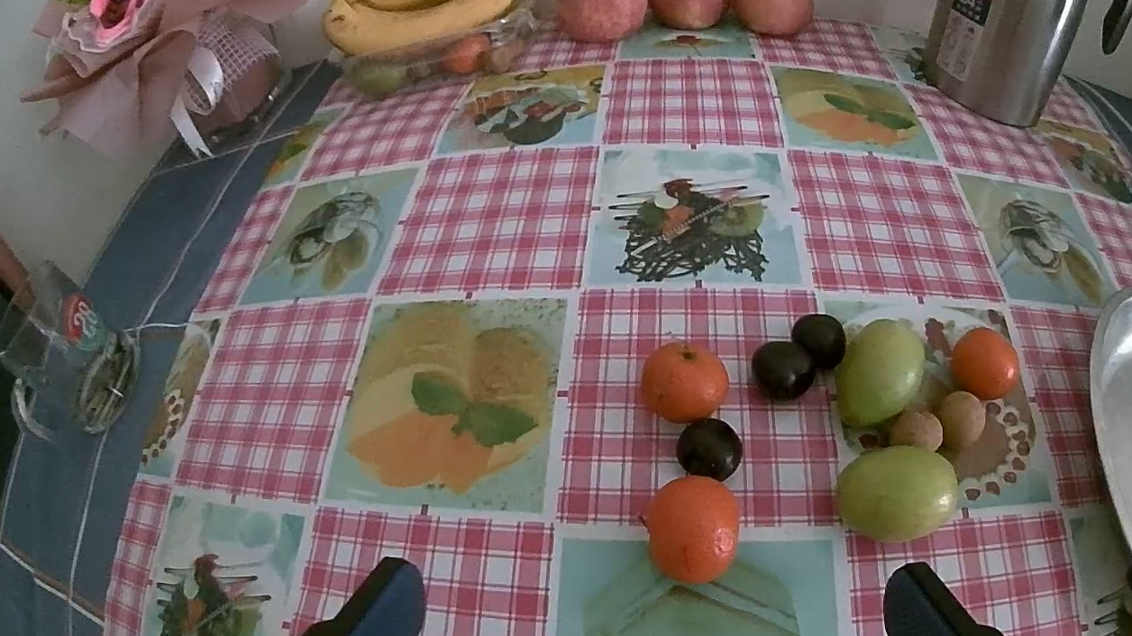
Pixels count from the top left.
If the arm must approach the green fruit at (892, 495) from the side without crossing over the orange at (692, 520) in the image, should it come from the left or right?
right
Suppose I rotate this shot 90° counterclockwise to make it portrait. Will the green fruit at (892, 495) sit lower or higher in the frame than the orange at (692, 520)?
higher
